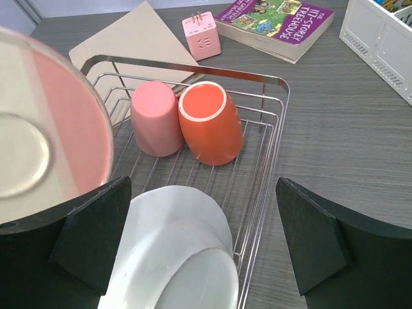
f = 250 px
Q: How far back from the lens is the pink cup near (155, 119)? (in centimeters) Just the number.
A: 30.6
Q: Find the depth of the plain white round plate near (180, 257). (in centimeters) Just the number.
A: 18.3
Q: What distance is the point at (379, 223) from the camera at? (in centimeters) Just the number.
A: 8.2
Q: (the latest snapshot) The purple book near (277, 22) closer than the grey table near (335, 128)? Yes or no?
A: No
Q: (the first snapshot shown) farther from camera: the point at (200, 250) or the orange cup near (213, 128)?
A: orange cup near (213, 128)
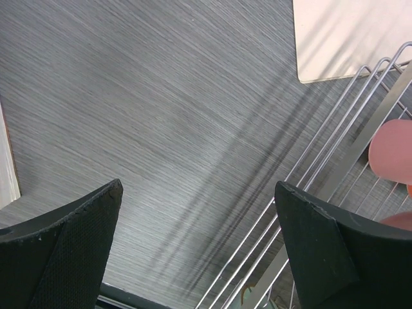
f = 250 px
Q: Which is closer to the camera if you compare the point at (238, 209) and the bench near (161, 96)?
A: bench near (161, 96)
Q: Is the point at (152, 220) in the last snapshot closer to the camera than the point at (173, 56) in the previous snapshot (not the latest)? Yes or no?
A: Yes
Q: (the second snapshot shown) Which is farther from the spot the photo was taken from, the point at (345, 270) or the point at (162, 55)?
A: point at (162, 55)
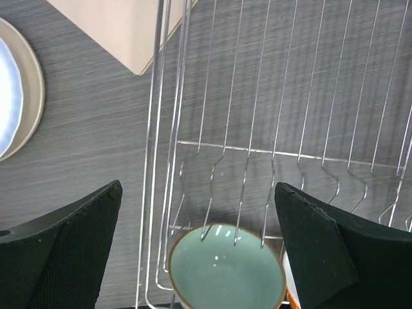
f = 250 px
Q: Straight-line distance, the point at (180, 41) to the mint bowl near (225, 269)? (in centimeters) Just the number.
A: 28.1
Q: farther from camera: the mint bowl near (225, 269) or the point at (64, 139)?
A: point at (64, 139)
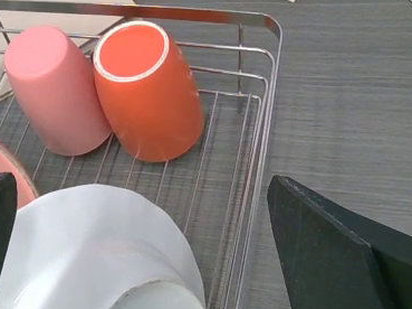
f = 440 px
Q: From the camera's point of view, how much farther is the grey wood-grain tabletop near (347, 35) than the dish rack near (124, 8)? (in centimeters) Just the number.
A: 9.6
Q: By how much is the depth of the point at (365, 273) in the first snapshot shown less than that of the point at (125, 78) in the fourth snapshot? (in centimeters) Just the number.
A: 23.2
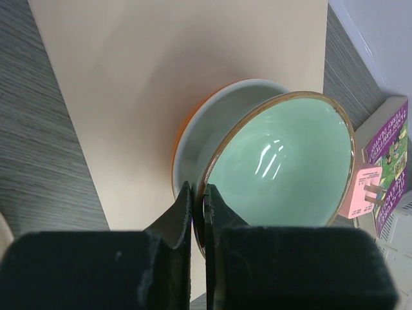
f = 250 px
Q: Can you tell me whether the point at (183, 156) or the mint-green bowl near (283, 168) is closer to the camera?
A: point at (183, 156)
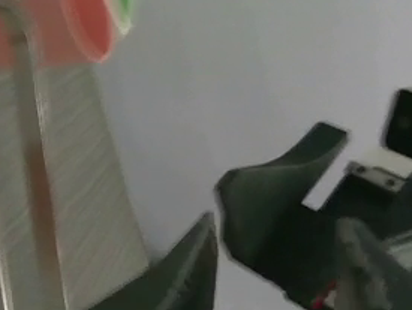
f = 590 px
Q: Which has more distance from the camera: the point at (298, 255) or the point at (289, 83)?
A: point at (289, 83)
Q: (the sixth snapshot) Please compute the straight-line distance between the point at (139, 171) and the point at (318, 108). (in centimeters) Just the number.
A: 24.9
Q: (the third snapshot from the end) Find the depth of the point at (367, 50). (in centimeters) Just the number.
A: 44.8
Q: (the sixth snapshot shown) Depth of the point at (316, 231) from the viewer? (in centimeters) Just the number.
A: 32.1
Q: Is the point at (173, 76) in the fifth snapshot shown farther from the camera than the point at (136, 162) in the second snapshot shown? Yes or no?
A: No
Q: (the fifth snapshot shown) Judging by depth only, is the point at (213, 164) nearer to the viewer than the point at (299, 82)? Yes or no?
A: Yes
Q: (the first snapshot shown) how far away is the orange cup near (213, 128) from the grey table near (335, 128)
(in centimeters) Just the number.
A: 20.7
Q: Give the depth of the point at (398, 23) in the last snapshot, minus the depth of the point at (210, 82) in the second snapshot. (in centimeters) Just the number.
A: 40.7
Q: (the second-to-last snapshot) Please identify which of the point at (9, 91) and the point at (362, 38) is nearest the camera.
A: point at (9, 91)
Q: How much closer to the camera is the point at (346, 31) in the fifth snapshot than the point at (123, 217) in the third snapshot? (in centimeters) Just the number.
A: 5.9
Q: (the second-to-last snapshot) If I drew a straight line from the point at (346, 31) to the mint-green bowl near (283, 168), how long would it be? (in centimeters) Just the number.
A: 21.4
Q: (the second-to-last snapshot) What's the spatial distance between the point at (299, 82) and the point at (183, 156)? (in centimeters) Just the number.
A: 15.3
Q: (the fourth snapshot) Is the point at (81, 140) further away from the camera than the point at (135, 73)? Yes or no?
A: Yes
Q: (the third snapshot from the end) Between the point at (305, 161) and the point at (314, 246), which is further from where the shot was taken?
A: point at (305, 161)
